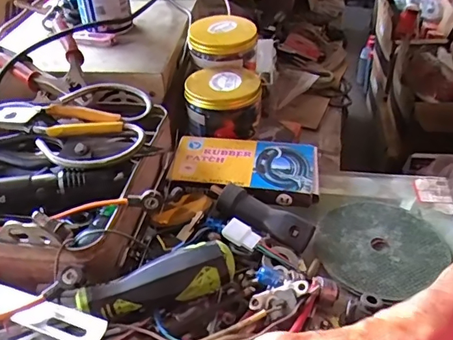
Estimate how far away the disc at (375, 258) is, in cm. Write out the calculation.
Opposite edges: (315, 252), (451, 252)
True size across the view ≈ 11.2 cm
Size in the image = 451 - 315 = 136 px
Focal length ≈ 460 px
Distance from the camera = focal length × true size / size in the image = 460 × 11.2 / 136 = 37.9 cm
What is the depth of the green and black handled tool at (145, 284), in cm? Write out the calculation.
Opposite edges: (78, 309), (234, 257)
True size across the view ≈ 11.2 cm
Size in the image = √((234 - 78)² + (309 - 257)²) = 164 px
Distance from the camera = focal length × true size / size in the image = 460 × 11.2 / 164 = 31.4 cm
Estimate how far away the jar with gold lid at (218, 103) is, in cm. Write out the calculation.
Opposite edges: (184, 98), (261, 98)
True size across the view ≈ 8.5 cm
Size in the image = 261 - 184 = 77 px
Distance from the camera = focal length × true size / size in the image = 460 × 8.5 / 77 = 50.8 cm
